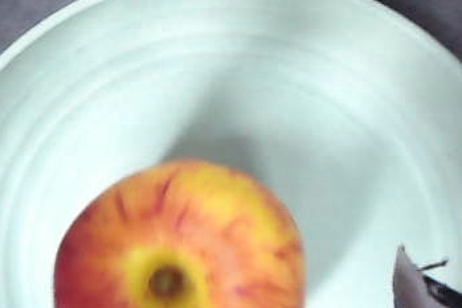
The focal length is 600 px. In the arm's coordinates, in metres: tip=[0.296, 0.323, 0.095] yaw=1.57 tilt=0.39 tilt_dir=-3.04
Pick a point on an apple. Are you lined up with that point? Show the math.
Apple: at (178, 278)
Spot straight below the gripper: (194, 271)
Offset right in the picture ≈ -0.004 m
Offset up in the picture ≈ -0.002 m
Picture right, in the arm's axes = (cos(yaw), sin(yaw)) = (cos(1.57), sin(1.57)) = (0.001, 1.000)
Picture up, in the arm's axes = (-sin(yaw), cos(yaw)) = (-1.000, 0.001)
Move = offset right × picture right + offset up × picture up = -0.004 × (0.001, 1.000) + (-0.002) × (-1.000, 0.001) = (0.002, -0.004) m
Goal = tip + move = (0.296, 0.323) + (0.002, -0.004) = (0.298, 0.319) m
Length of the move = √(0.002² + (-0.004)²) = 0.004 m
Lined up (within 0.02 m)? 0.004 < 0.02, so yes
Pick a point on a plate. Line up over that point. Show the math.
Plate: at (278, 74)
Spot straight below the gripper: (194, 271)
Offset right in the picture ≈ 0.026 m
Offset up in the picture ≈ 0.059 m
Picture right, in the arm's axes = (cos(yaw), sin(yaw)) = (cos(1.57), sin(1.57)) = (0.001, 1.000)
Picture up, in the arm's axes = (-sin(yaw), cos(yaw)) = (-1.000, 0.001)
Move = offset right × picture right + offset up × picture up = 0.026 × (0.001, 1.000) + 0.059 × (-1.000, 0.001) = (-0.059, 0.026) m
Goal = tip + move = (0.296, 0.323) + (-0.059, 0.026) = (0.237, 0.349) m
Length of the move = √((-0.059)² + 0.026²) = 0.064 m
Lined up to begin with (within 0.02 m)? 0.064 ≥ 0.02, so no
